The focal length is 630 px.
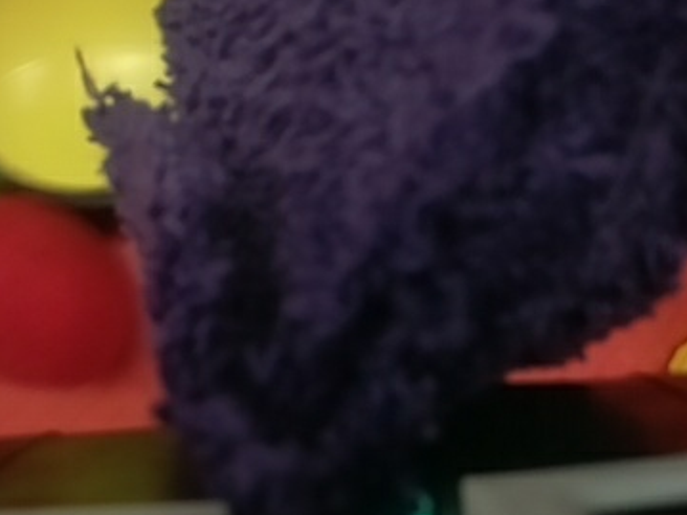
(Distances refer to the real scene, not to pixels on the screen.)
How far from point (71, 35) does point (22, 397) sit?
107 mm

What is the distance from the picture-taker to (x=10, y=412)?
0.186 metres

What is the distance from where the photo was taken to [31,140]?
14.8 centimetres

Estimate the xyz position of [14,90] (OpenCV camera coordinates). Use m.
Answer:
(-0.079, -0.040, 0.148)

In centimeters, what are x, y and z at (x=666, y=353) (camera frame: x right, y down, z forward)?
(9.4, 2.8, 18.1)

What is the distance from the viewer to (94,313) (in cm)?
15.1

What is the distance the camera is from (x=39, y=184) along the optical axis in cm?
14.8

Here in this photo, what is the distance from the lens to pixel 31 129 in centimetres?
14.8

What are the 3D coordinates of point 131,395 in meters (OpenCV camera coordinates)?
(-0.063, 0.041, 0.186)

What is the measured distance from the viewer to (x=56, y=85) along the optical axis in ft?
0.484

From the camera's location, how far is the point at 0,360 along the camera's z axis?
14.8 cm

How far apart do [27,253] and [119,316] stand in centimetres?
2.7

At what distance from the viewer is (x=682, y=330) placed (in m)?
0.180

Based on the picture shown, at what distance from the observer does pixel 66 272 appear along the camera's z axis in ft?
0.477
